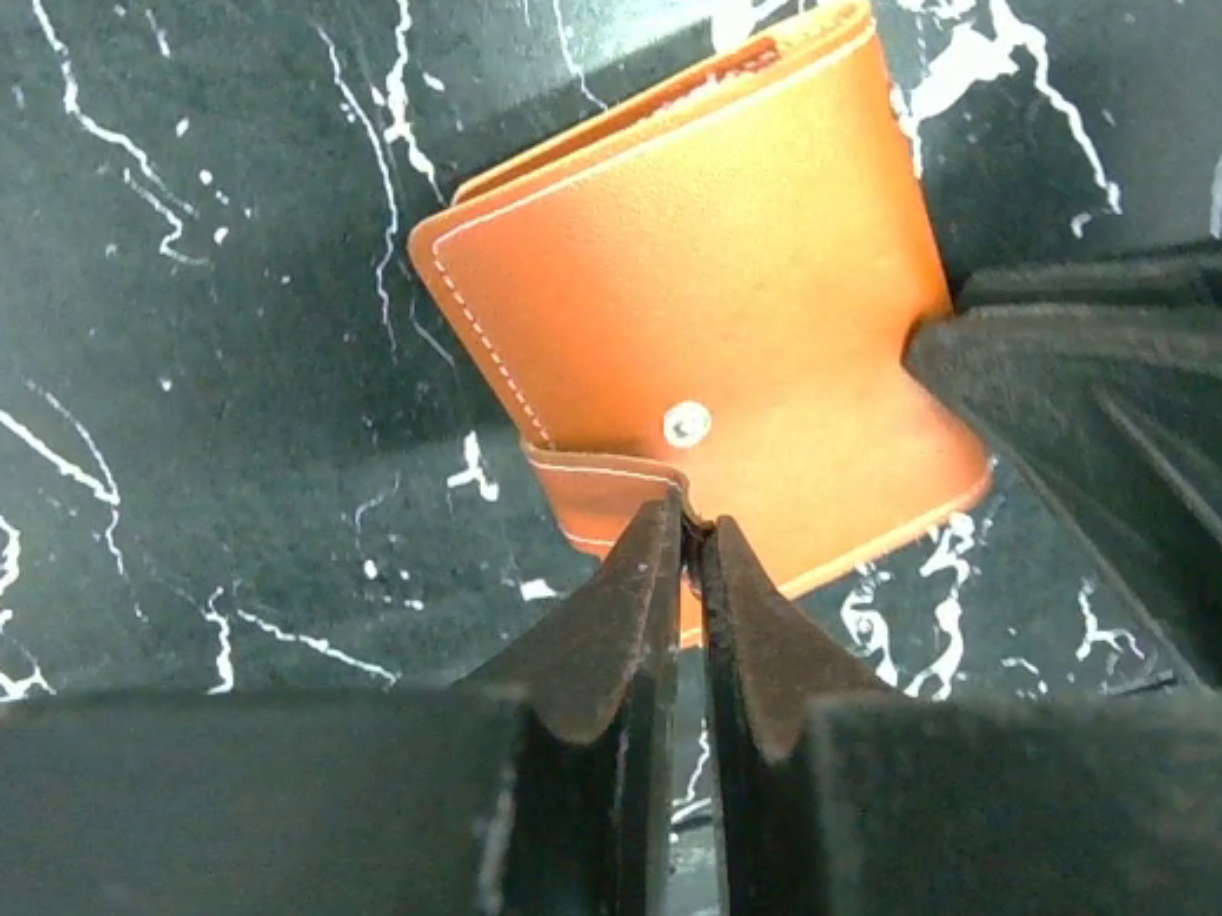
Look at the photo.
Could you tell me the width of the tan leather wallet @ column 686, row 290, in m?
Probably around 0.080 m.
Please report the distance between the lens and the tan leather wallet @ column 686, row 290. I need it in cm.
Around 14.9 cm.
